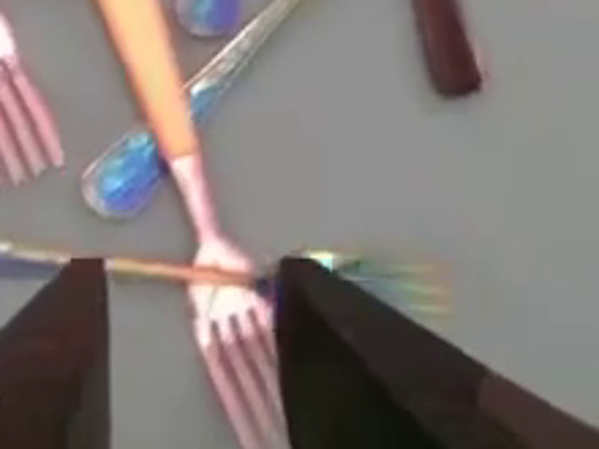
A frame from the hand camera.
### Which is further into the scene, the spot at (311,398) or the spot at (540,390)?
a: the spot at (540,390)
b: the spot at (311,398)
a

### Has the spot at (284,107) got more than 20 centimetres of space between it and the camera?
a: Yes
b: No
a

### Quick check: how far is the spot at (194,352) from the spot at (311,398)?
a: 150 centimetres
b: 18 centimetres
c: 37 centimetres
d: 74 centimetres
b

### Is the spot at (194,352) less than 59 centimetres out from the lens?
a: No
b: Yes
b

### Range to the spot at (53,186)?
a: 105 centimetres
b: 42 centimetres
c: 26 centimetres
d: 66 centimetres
c

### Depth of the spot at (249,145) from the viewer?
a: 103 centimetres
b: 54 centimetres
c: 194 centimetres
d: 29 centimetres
d

